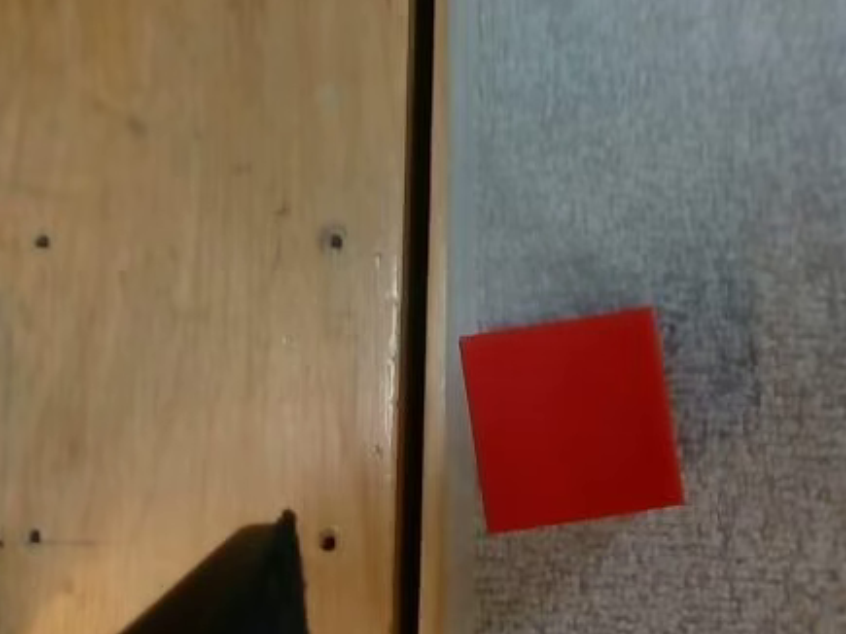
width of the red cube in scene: 0.039 m
